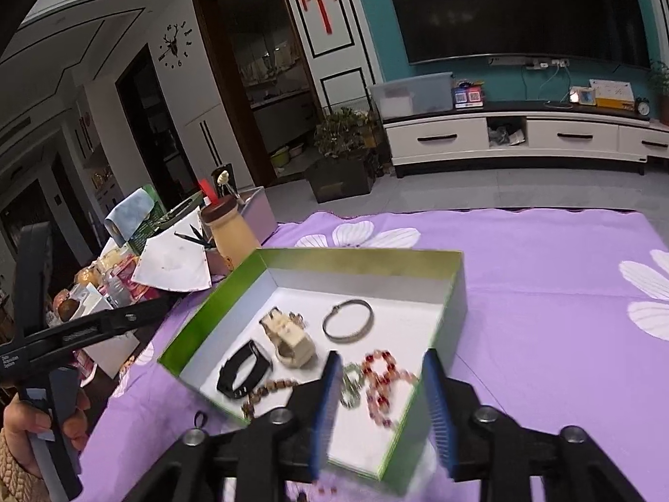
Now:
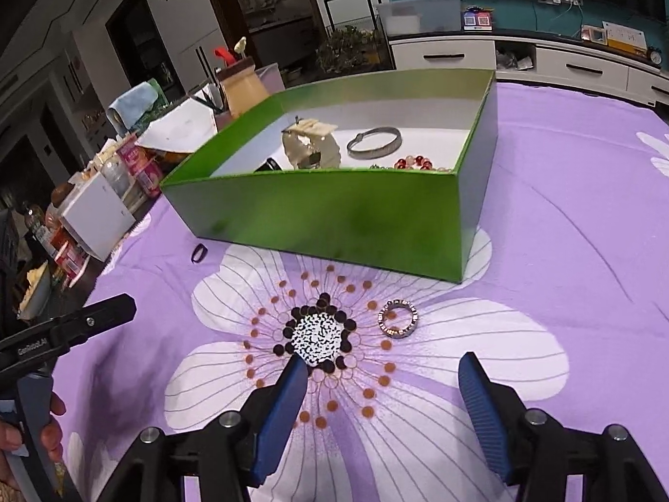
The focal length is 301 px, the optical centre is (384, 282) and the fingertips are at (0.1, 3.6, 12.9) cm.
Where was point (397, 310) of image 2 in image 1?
out of view
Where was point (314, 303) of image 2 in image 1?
[295, 497]
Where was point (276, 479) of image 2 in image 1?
out of view
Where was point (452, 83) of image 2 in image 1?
[423, 263]
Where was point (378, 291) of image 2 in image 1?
[342, 497]
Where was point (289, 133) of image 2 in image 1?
[264, 328]
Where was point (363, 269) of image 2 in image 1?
[330, 476]
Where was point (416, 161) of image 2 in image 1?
[383, 356]
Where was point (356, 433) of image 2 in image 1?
out of view
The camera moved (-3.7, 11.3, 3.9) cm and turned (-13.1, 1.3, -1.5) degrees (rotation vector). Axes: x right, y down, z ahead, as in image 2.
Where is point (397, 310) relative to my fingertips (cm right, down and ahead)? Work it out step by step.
Same point in image 1: out of view, so can't triangulate
Depth by eye ≈ 17.0 cm
Right of the camera = (x - centre x) * depth / focal length = (397 - 384) * 17.0 / 301 = 0.7 cm
Down from the camera = (y - centre y) * depth / focal length = (310 - 282) * 17.0 / 301 = 1.6 cm
Offset = (right, down, depth) - fingertips = (0.7, 1.6, 17.0) - (0.1, 3.6, 12.9) = (0.6, -2.0, 4.1) cm
Between the fingers? no
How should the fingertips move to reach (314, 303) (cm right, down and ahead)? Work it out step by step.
Same point in image 1: (295, 497)
Lens distortion: too large to triangulate
Depth by eye ≈ 18.5 cm
Right of the camera = (x - centre x) * depth / focal length = (314 - 384) * 18.5 / 301 = -4.3 cm
Down from the camera = (y - centre y) * depth / focal length = (303 - 282) * 18.5 / 301 = 1.3 cm
Offset = (right, down, depth) - fingertips = (-4.3, 1.3, 18.5) - (0.1, 3.6, 12.9) = (-4.4, -2.3, 5.6) cm
Between the fingers? no
